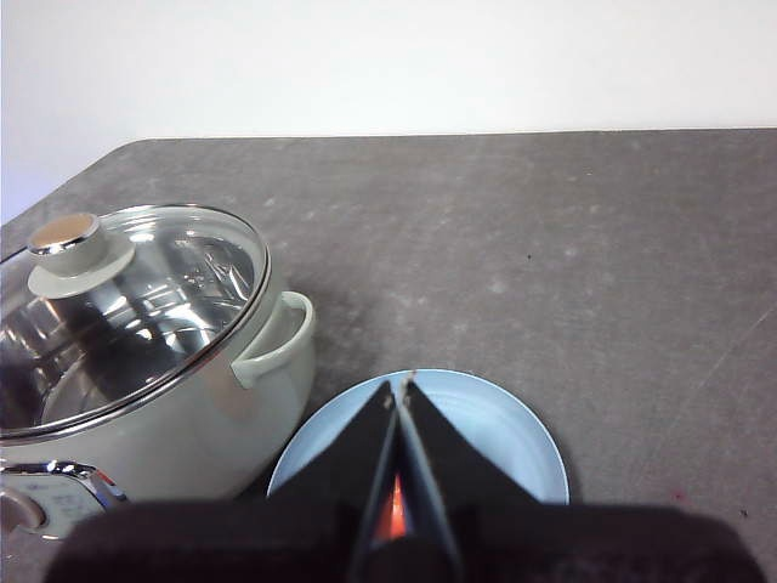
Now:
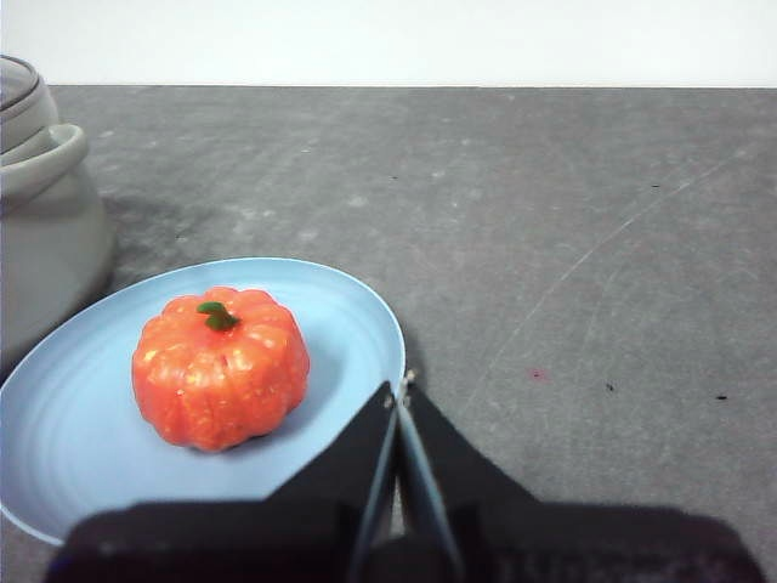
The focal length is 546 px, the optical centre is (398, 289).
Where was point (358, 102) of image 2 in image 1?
[484, 155]
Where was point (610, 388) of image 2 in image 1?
[744, 514]
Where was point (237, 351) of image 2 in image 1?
hidden
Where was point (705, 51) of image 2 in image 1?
out of view
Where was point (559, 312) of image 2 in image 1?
[696, 427]
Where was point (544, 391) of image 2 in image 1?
hidden
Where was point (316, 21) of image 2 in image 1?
[442, 77]
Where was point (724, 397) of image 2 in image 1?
out of view
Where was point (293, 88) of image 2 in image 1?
[420, 137]
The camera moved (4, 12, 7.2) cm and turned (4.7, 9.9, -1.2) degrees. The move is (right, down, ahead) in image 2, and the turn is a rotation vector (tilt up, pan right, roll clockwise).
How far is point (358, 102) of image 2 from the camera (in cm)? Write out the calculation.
Same point in image 1: (484, 155)
Lens distortion: small
Corrected for the turn = (484, 155) rotated by (-4.7, -9.9, 1.2) degrees = (391, 204)
Parallax in y = 204 - 102 = 102 px
Pixels from centre = 204 - 289 = -85 px
Depth = (focal length * move down - pixels from centre * move ahead) / parallax = (546 * 12 - (-85) * 7.2) / 102 = (6552 - (-612)) / 102 = 7164 / 102 = 70.2 cm
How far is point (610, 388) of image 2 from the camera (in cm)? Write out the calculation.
Same point in image 1: (744, 514)
Lens distortion: small
Corrected for the turn = (744, 514) rotated by (-4.7, -9.9, 1.2) degrees = (629, 552)
Parallax in y = 552 - 388 = 164 px
Pixels from centre = 552 - 289 = 263 px
Depth = (focal length * move down - pixels from centre * move ahead) / parallax = (546 * 12 - 263 * 7.2) / 164 = (6552 - 1893.6) / 164 = 4658.4 / 164 = 28.4 cm
